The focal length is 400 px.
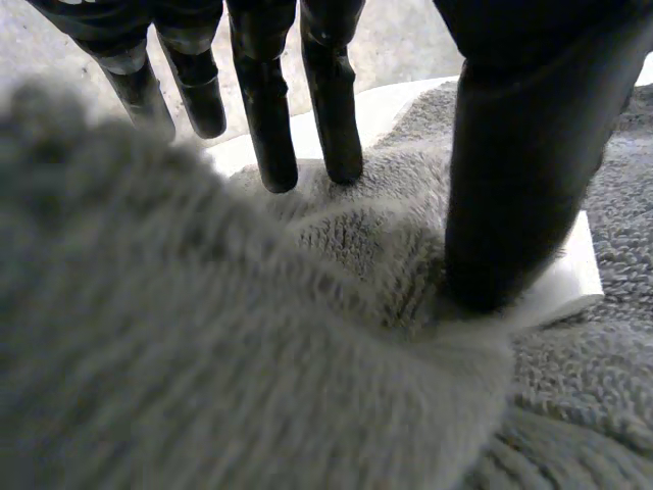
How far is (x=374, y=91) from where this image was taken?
2.651 feet

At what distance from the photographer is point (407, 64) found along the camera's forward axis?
3.068 ft

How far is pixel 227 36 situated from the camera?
0.65m

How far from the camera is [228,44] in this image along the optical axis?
0.65m

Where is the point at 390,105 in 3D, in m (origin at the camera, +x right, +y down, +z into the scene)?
(0.092, -0.210, 0.589)

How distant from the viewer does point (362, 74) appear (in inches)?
33.62

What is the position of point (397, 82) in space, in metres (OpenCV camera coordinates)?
(0.162, -0.386, 0.926)

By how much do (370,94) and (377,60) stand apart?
15.3cm

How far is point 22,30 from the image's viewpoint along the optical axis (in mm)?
494

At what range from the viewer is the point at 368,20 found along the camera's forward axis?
835 mm

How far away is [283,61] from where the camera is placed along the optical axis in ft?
2.39

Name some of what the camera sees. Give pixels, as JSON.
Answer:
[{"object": "towel", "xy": [348, 254]}, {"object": "white label", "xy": [578, 276]}]
